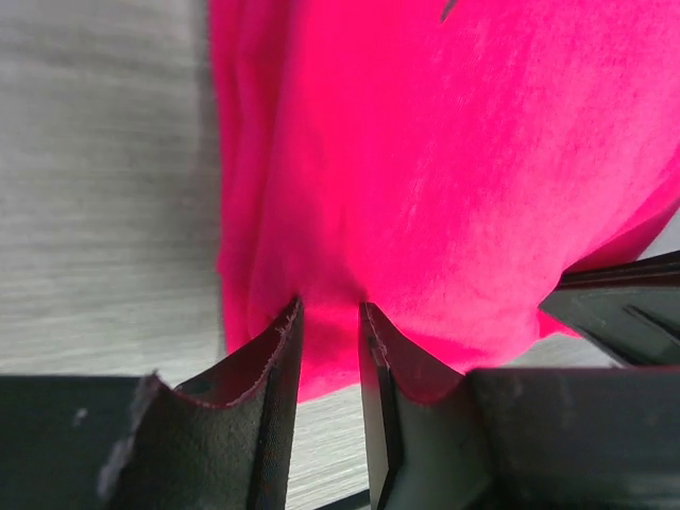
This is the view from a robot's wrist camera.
Tell me how far into the scene the spot at (248, 220) sits, measured from the camera.
1. 124 mm 2. 32 mm 3. 63 mm
1. 124 mm
Tell me how far into the scene the spot at (267, 290) sits, measured from the camera.
1. 136 mm 2. 73 mm
1. 136 mm
Tell me how far into the scene the spot at (337, 336) sits, measured from the camera.
1. 99 mm 2. 158 mm
2. 158 mm
